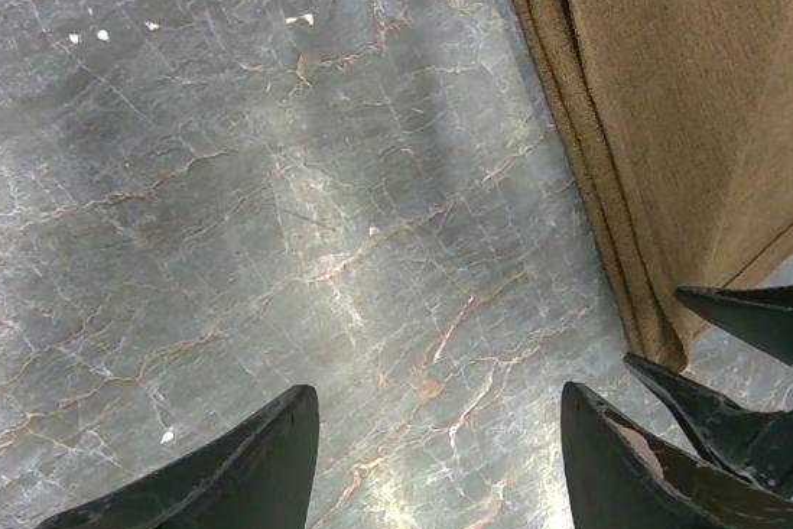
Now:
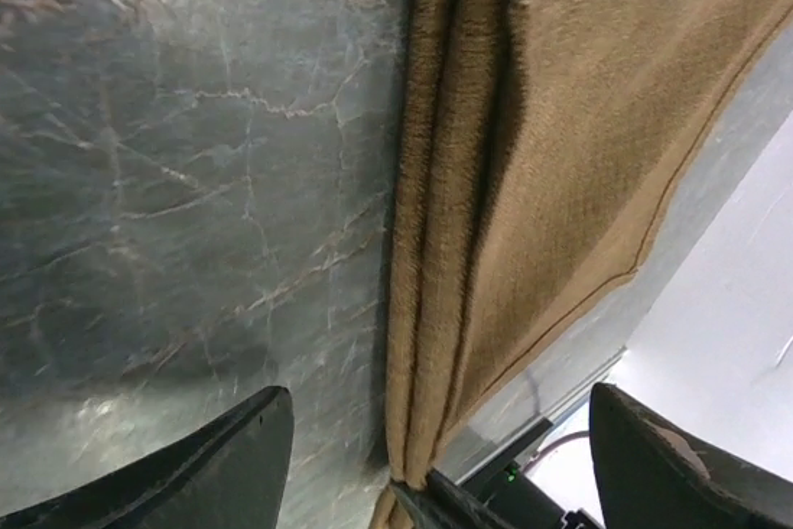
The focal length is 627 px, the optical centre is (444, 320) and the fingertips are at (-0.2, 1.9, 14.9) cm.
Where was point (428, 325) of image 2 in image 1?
[586, 152]
